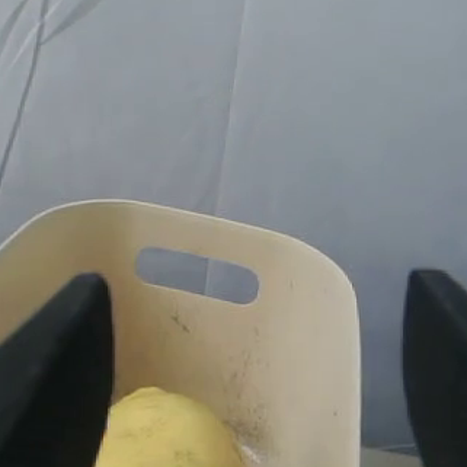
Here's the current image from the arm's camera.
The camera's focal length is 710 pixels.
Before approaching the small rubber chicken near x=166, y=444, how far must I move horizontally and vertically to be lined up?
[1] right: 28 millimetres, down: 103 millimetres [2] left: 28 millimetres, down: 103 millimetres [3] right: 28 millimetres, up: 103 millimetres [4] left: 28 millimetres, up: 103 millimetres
[2]

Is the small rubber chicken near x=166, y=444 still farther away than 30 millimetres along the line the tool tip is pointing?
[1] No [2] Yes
[2]

